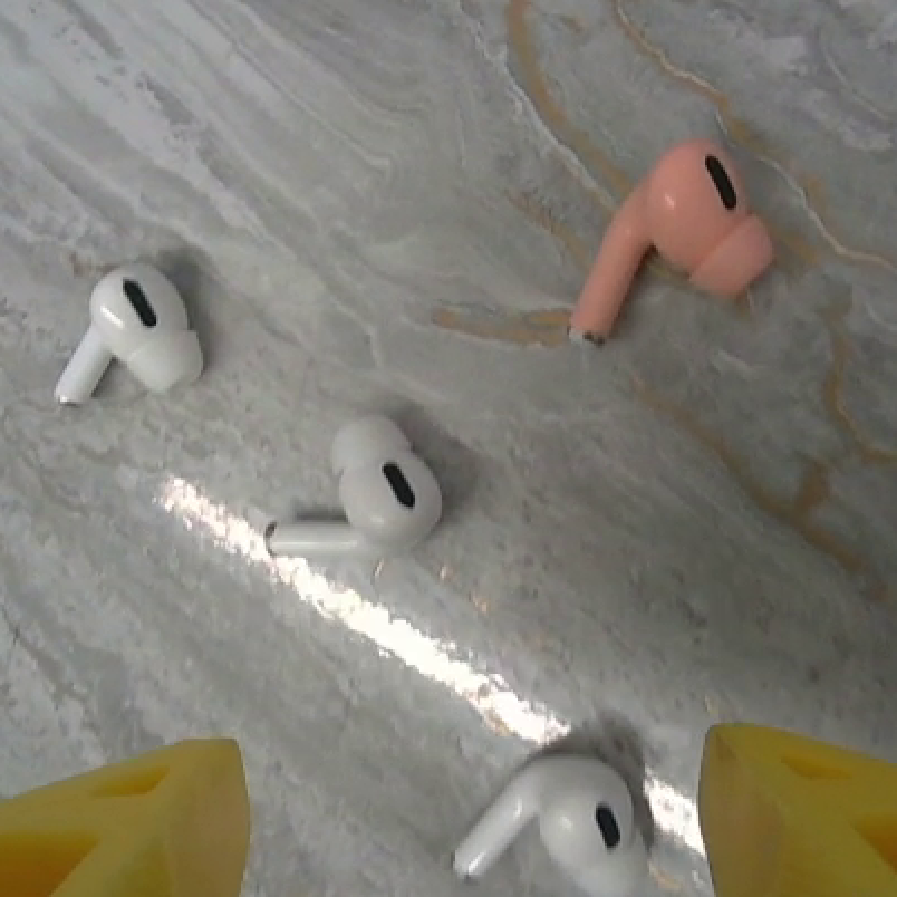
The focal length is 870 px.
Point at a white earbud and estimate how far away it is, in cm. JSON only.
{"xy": [581, 799], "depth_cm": 12.7}
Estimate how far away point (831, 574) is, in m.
0.13
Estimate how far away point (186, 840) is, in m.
0.08
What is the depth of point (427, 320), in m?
0.14
